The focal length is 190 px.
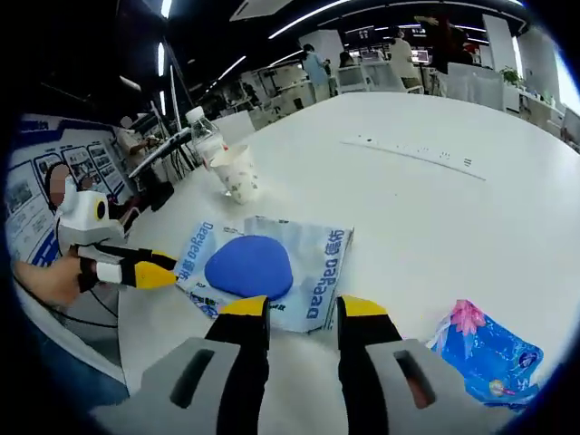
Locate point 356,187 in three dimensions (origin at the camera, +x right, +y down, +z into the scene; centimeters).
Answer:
(7.8, -3.3, 25.2)

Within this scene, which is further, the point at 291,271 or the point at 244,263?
the point at 244,263

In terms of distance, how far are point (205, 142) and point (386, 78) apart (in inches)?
87.62

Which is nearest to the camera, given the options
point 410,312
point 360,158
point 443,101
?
point 410,312

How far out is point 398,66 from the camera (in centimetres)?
175.5

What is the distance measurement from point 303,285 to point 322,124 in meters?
0.487

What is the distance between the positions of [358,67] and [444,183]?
287.6 centimetres

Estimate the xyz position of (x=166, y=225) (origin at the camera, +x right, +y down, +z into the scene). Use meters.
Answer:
(-0.304, 0.031, 0.359)

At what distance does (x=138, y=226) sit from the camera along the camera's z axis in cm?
44.0

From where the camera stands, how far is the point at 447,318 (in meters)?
0.096

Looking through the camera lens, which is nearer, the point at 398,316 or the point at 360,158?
the point at 398,316

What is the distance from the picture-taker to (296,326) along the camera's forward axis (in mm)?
126

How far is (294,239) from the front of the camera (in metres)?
0.195

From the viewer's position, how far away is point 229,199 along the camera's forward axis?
1.109 feet

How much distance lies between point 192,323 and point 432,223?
0.282 metres

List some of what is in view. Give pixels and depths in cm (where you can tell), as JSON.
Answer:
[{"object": "blue tissue pack", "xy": [489, 359]}, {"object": "bag", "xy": [317, 263], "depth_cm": 16.6}, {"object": "power strip", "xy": [412, 149], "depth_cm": 28.0}]

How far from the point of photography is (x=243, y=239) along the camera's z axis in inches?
8.57

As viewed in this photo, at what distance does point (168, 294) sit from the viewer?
0.201 metres
